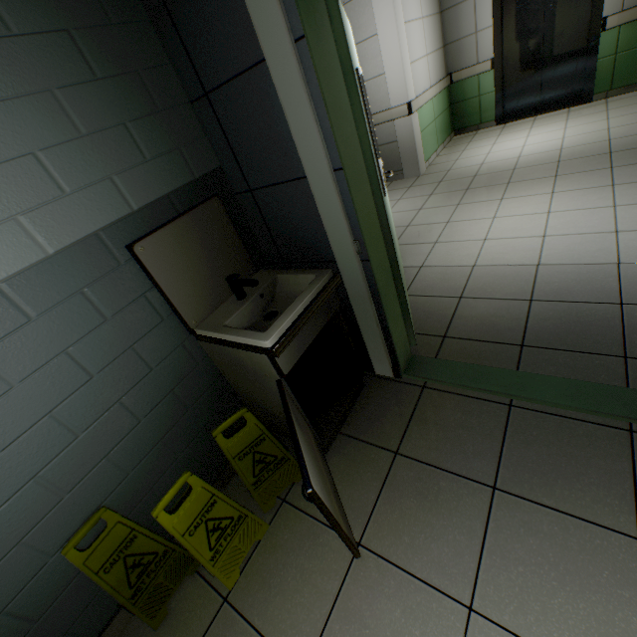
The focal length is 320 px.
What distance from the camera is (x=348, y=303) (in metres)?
2.05

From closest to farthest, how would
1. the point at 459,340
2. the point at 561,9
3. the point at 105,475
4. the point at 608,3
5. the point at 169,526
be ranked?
the point at 169,526
the point at 105,475
the point at 459,340
the point at 608,3
the point at 561,9

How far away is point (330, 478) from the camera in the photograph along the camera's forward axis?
1.66 meters

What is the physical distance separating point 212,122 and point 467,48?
22.2 feet

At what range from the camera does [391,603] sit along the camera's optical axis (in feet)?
4.39

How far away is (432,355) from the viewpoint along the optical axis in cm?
232

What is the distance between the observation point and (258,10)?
3.97 ft

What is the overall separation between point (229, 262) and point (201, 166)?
0.53 meters

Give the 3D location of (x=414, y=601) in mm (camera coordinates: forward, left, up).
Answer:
(1317, -397, -1171)

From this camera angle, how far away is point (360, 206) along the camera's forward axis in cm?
161

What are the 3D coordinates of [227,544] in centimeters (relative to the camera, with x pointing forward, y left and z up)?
(157, 45, -112)

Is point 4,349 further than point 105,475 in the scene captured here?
No

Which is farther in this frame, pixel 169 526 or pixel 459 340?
pixel 459 340

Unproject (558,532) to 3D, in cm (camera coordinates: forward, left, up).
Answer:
(133, -101, -90)

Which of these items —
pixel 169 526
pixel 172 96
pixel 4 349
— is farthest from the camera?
pixel 172 96

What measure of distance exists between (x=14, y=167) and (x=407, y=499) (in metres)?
2.21

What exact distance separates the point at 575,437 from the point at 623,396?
1.13 ft

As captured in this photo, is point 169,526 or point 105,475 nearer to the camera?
point 169,526

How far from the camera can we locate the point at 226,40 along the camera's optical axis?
53.8 inches

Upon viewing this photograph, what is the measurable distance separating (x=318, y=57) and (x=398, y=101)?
183 inches

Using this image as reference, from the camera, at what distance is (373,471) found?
1.80m

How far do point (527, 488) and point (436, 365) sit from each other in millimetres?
862

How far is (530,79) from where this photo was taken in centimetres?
588
